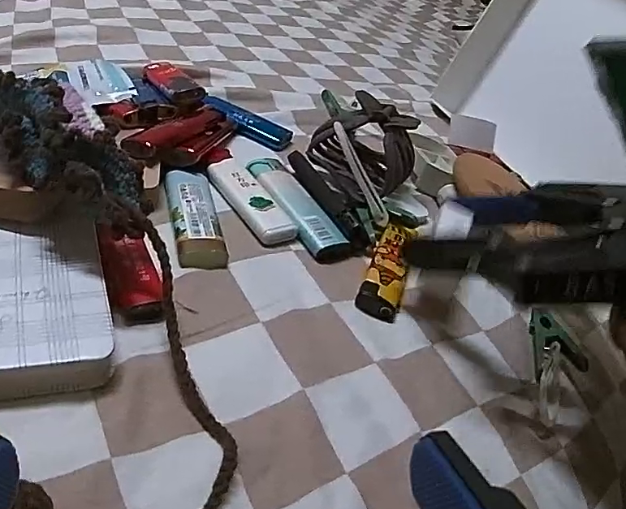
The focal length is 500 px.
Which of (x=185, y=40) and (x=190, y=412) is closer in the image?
(x=190, y=412)

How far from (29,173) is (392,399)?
17.6 centimetres

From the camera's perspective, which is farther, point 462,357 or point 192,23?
point 192,23

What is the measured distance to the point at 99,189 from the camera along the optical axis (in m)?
0.170

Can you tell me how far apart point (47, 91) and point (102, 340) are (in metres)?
0.104

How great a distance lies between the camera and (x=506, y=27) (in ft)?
1.580

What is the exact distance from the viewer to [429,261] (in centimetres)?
23.0

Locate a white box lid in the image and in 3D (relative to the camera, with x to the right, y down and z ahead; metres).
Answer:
(549, 46), at (0.258, -0.219, 0.454)

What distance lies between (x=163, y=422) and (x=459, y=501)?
0.108m

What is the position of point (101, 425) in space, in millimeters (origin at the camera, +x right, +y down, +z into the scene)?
(-69, 57, 149)

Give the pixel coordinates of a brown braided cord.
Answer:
[193, 392]

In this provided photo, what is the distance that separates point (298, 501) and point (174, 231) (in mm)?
141

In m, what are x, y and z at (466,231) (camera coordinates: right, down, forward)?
(0.088, -0.014, 0.276)

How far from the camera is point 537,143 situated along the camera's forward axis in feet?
1.479

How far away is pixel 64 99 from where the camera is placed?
19.3 cm

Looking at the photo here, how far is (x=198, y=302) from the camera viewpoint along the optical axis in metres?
0.211

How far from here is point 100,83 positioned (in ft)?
0.950

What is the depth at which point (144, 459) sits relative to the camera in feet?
0.478

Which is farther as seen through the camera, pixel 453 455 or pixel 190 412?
pixel 190 412
